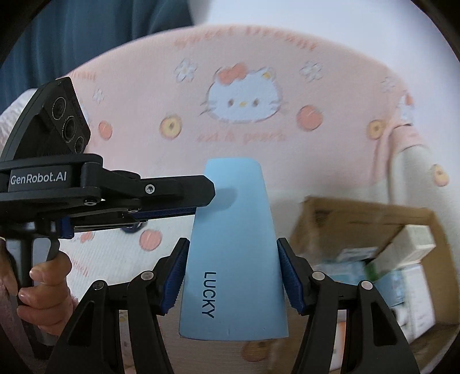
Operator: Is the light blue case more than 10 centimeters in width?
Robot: no
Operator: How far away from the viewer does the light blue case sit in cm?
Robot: approximately 10.3 centimeters
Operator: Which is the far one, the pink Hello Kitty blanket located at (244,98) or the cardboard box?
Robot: the pink Hello Kitty blanket
